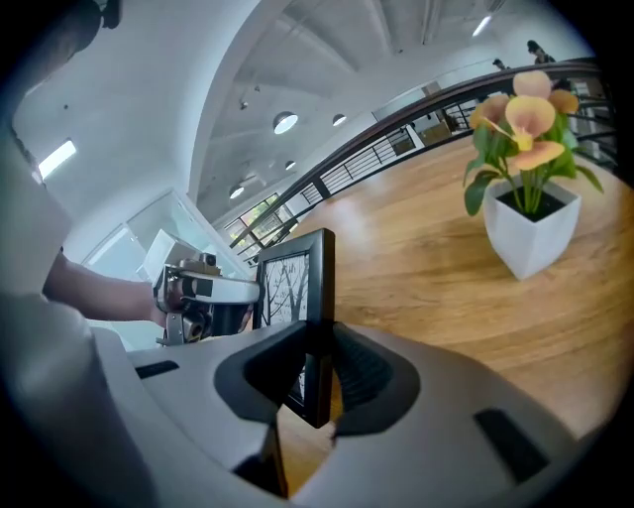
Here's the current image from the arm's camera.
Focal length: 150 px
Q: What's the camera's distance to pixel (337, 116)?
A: 3.91 meters
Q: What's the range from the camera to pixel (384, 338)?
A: 0.07 meters
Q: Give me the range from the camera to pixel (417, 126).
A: 3.54 meters
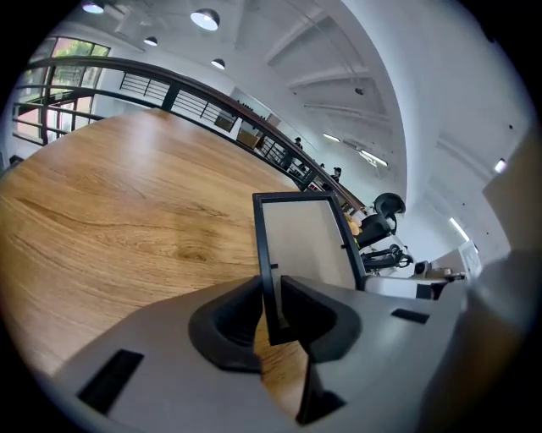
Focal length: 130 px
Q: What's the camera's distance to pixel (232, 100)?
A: 0.59 meters
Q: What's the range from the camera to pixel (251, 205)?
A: 0.32 meters
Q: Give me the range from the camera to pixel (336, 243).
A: 0.12 meters
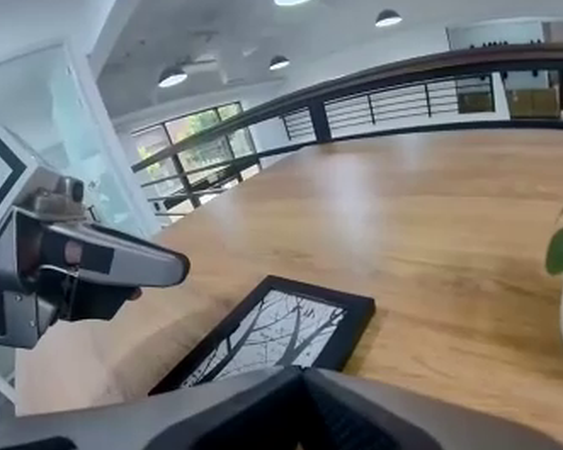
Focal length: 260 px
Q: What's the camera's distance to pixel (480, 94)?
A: 3.82 meters
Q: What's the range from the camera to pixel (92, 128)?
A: 2.04 meters
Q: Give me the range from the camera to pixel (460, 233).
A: 0.23 meters
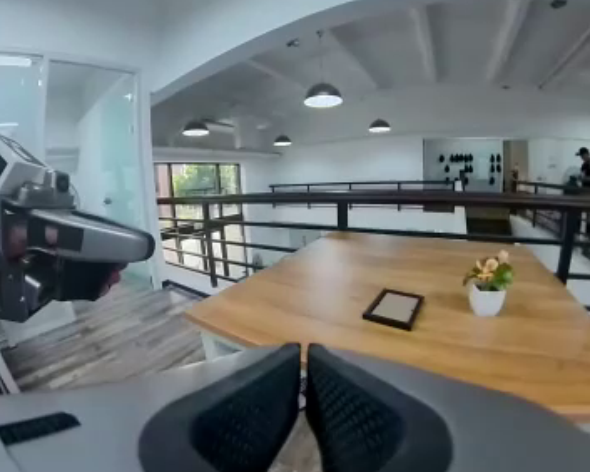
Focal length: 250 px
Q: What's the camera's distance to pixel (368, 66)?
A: 4.24 meters
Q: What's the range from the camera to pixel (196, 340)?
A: 1.72 meters
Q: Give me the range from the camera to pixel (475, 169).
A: 5.11 meters
